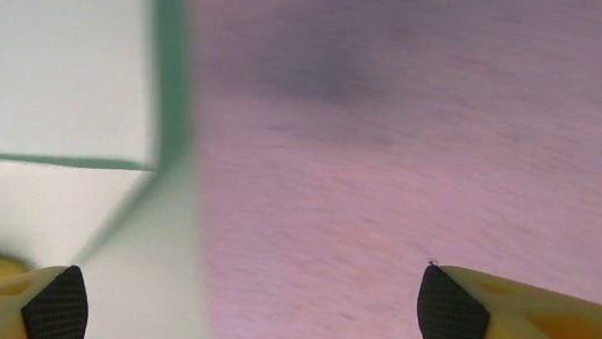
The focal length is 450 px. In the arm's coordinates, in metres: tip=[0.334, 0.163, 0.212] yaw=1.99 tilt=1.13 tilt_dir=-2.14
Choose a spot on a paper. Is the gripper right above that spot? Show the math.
Paper: at (63, 166)
Where the gripper would land: (569, 297)
Offset right in the picture ~ -0.077 m
Offset up in the picture ~ 0.042 m
Picture right, in the arm's axes = (cos(yaw), sin(yaw)) = (cos(1.99), sin(1.99)) = (-0.407, 0.913)
Picture up, in the arm's axes = (-sin(yaw), cos(yaw)) = (-0.913, -0.407)
Move = offset right * picture right + offset up * picture up = -0.077 * (-0.407, 0.913) + 0.042 * (-0.913, -0.407) = (-0.007, -0.087) m
New position = tip + move = (0.334, 0.163) + (-0.007, -0.087) = (0.327, 0.076) m
Distance to move = sqrt((-0.007)**2 + (-0.087)**2) = 0.087 m
Lined up (within 0.02 m)? 0.087 >= 0.02, so no
